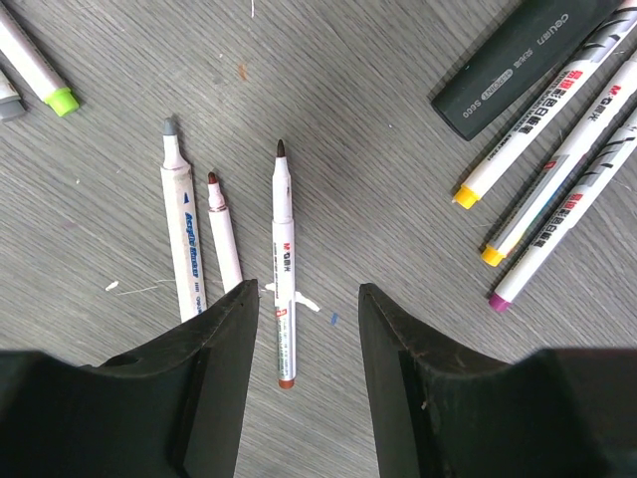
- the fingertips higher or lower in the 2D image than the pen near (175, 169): Lower.
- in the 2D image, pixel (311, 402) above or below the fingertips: Below.
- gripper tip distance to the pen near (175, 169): 7 cm.
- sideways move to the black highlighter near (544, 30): Right: 9 cm.
